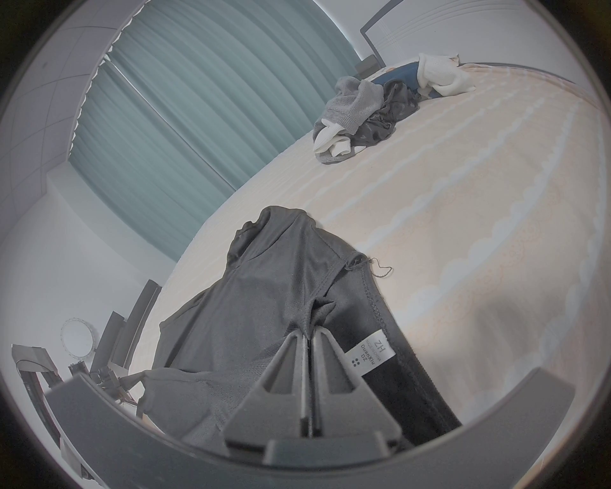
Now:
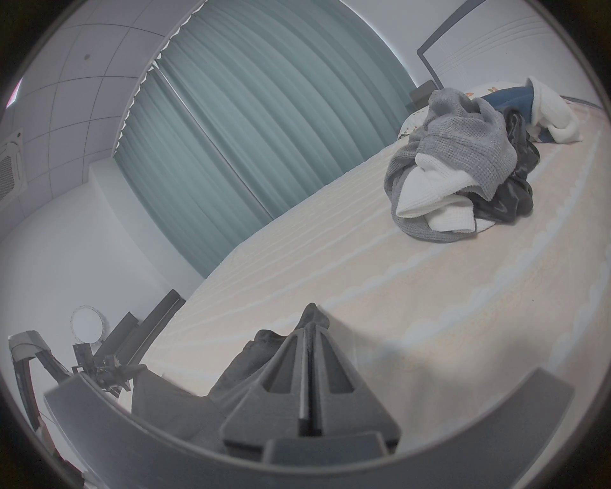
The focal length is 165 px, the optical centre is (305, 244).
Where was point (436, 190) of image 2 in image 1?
[327, 135]
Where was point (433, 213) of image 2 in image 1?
[331, 147]
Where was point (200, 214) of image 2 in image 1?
[164, 197]
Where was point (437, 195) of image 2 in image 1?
[328, 137]
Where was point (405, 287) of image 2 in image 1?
[317, 183]
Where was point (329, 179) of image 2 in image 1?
[283, 146]
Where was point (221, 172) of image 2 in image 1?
[181, 153]
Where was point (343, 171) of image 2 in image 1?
[295, 138]
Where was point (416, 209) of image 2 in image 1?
[320, 147]
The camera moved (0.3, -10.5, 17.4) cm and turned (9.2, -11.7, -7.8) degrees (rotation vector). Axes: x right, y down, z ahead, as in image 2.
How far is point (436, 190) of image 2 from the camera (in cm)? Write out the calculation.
In image 1: (327, 135)
Lens distortion: too large to triangulate
Depth by eye ≈ 13.3 cm
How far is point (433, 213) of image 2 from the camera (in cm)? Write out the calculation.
In image 1: (331, 147)
Lens distortion: too large to triangulate
Depth by eye ≈ 15.5 cm
